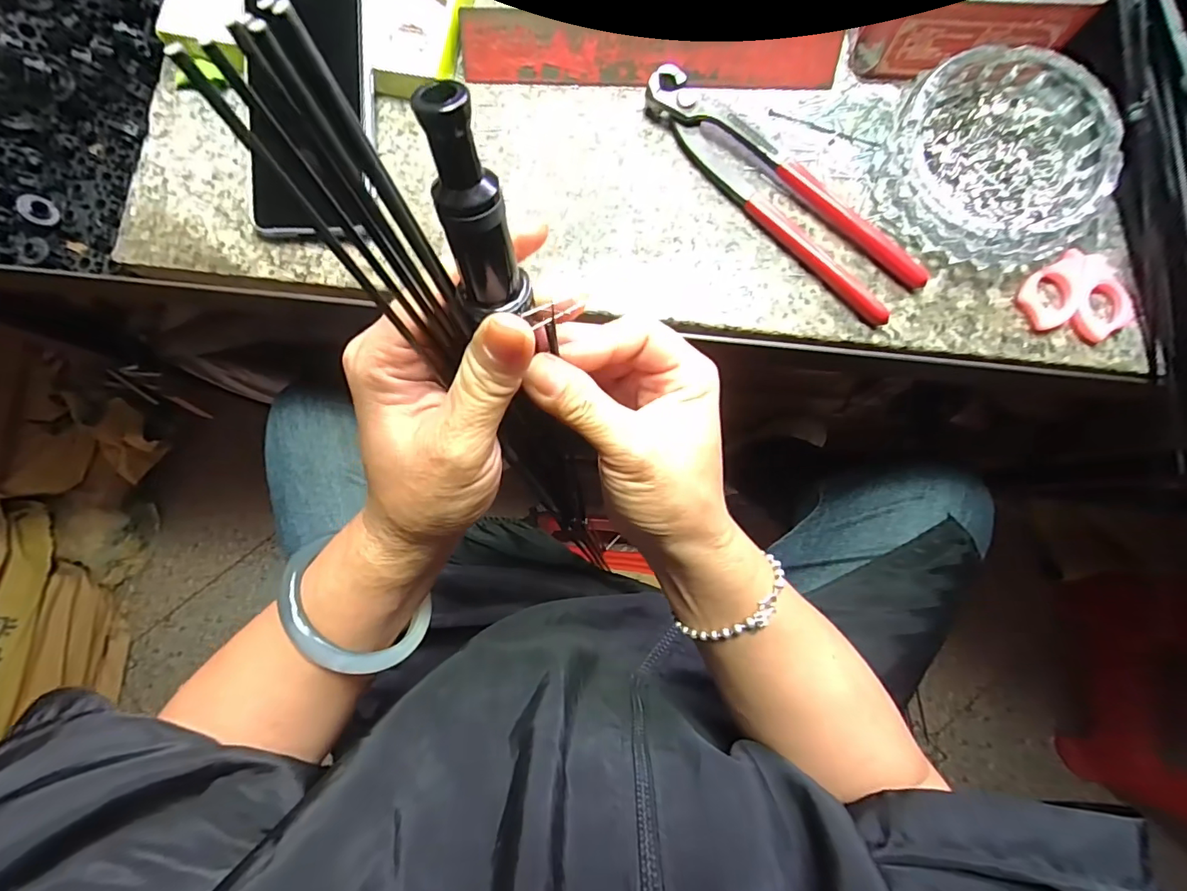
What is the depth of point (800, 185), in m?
0.293
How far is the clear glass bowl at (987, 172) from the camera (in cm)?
28.8
